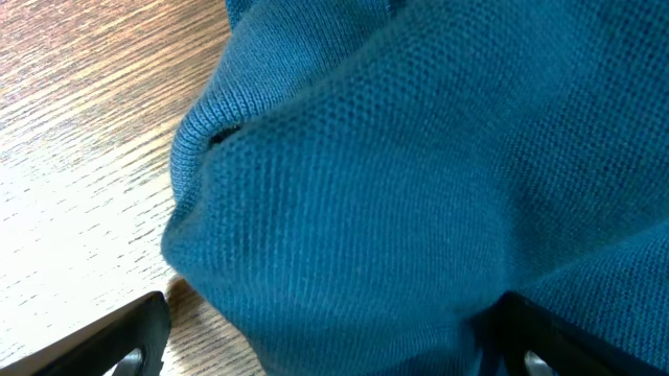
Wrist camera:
How far do you have to raise or lower the gripper, in its own frame, to point straight at the blue fabric near (435, 177) (inches)?
Answer:
1.7 inches up.
Relative to the hand, does the blue fabric near (435, 177) fall on the left or right?
Answer:
Right.
Give the depth of the blue fabric near (435, 177) relative to the camera. Answer in inches.
Answer:
2.9 inches.
